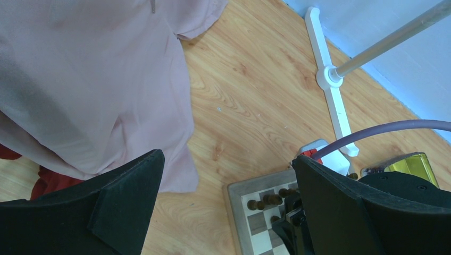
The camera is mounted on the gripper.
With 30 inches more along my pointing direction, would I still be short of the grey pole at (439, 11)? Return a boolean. false
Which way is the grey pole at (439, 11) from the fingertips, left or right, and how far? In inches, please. right by 11.9 inches
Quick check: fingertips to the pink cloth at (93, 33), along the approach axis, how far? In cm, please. 10.4 centimeters
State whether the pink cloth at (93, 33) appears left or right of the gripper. left
